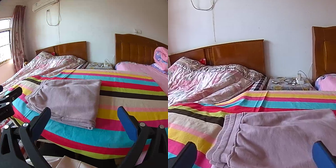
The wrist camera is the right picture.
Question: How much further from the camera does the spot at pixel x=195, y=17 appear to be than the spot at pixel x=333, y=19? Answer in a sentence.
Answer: Subtracting the depth of the spot at pixel x=333, y=19 from that of the spot at pixel x=195, y=17 gives 0.33 meters.

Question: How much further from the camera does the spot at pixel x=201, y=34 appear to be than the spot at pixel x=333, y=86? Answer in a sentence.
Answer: Subtracting the depth of the spot at pixel x=333, y=86 from that of the spot at pixel x=201, y=34 gives 0.75 meters.

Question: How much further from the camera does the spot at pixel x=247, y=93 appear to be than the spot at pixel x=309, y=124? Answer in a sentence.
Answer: Subtracting the depth of the spot at pixel x=309, y=124 from that of the spot at pixel x=247, y=93 gives 0.39 meters.

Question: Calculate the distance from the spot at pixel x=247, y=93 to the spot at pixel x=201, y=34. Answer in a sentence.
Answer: The Euclidean distance from the spot at pixel x=247, y=93 to the spot at pixel x=201, y=34 measures 1.53 meters.

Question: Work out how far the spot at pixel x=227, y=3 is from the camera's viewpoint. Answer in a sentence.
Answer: The range from the camera to the spot at pixel x=227, y=3 is 1.65 meters.

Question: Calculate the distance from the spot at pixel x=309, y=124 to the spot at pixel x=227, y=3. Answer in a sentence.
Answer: The actual distance between the spot at pixel x=309, y=124 and the spot at pixel x=227, y=3 is close to 1.85 meters.

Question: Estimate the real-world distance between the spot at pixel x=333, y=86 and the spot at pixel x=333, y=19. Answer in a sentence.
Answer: The actual distance between the spot at pixel x=333, y=86 and the spot at pixel x=333, y=19 is close to 0.99 meters.

